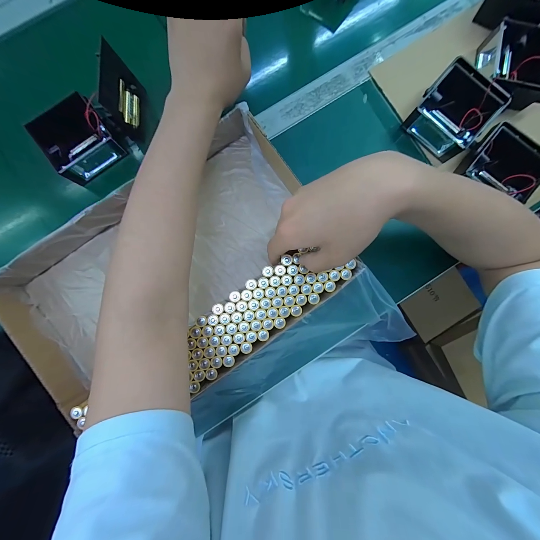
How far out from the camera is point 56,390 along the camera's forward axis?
0.272 metres

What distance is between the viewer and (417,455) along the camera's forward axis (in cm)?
19.6

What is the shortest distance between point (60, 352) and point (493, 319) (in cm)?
51.4

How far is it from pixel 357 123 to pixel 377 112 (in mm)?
33

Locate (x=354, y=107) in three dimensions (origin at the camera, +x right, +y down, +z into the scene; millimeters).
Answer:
(126, -242, 350)

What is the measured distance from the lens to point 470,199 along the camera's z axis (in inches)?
8.05

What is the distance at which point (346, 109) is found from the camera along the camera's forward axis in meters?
0.350

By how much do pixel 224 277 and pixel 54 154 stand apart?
10.87 inches

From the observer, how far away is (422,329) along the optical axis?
863 millimetres

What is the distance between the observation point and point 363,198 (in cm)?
17.8

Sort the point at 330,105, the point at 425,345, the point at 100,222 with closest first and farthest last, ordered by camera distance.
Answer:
the point at 100,222 → the point at 330,105 → the point at 425,345

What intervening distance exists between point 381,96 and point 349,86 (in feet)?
0.165

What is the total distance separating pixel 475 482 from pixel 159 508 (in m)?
0.209

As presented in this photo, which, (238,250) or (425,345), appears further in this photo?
(425,345)

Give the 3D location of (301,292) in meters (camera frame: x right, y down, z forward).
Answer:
(0.038, 0.027, 0.281)

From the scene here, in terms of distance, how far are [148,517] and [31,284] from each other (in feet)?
1.127

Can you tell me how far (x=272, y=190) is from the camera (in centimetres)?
33.2

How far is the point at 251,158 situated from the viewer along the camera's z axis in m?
0.337

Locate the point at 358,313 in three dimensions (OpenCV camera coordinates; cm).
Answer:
(11.6, 5.8, 30.9)

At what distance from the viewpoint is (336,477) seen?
205 millimetres

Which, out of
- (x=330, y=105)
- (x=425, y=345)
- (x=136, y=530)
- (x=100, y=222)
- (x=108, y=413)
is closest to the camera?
(x=136, y=530)

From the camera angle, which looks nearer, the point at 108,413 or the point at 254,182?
the point at 108,413

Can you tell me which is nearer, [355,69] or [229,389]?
[229,389]
